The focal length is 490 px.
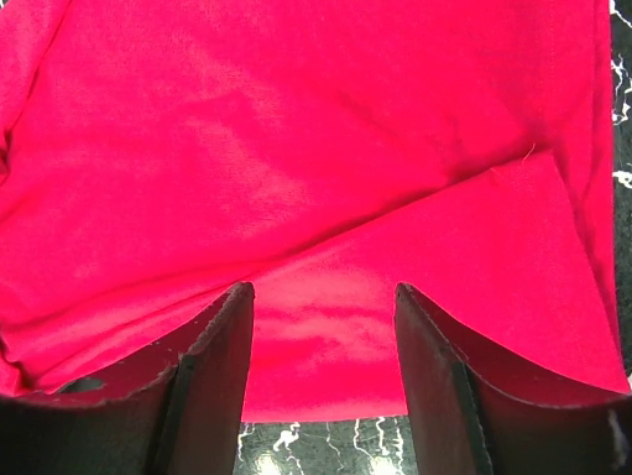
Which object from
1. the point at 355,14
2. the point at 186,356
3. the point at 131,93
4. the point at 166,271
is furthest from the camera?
the point at 166,271

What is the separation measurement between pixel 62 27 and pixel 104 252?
0.437ft

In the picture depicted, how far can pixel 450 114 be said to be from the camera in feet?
0.733

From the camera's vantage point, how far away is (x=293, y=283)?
0.270 m

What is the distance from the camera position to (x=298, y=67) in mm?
240

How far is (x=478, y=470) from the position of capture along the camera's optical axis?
6.9 cm

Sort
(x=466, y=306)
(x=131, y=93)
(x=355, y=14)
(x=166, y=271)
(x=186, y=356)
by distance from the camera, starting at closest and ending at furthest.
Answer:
(x=186, y=356) → (x=355, y=14) → (x=466, y=306) → (x=131, y=93) → (x=166, y=271)

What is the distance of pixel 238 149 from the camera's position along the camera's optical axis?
10.31 inches

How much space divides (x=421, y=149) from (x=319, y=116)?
0.175 ft

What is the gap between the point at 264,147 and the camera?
0.844 ft

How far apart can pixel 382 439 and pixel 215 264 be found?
0.147 m

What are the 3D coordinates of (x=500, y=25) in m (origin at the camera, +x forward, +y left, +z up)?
(0.207, -0.080, 0.093)

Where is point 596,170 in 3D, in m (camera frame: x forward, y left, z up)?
(0.213, -0.126, 0.030)

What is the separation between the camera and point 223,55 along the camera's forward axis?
0.249 m

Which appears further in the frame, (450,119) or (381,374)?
(381,374)

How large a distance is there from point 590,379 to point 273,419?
0.175 meters

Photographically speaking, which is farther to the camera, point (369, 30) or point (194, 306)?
point (194, 306)

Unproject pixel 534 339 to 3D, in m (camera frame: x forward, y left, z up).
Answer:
(0.239, -0.109, -0.051)

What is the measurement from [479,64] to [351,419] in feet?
0.700

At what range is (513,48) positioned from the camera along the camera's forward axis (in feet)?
0.682

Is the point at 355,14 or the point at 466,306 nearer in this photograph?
the point at 355,14

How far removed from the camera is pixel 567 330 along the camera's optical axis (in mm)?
230

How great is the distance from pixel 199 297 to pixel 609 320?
0.218 metres
